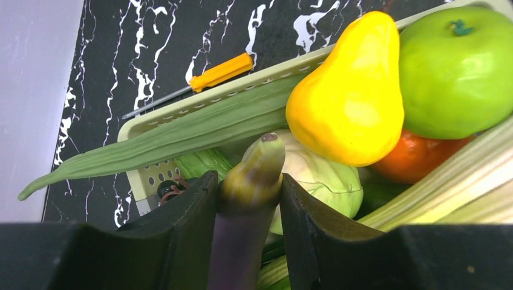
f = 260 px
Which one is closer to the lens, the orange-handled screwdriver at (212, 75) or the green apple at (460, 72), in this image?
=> The green apple.
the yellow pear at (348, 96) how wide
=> 2.9 inches.
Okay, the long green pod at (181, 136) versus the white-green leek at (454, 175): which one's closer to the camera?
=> The white-green leek.
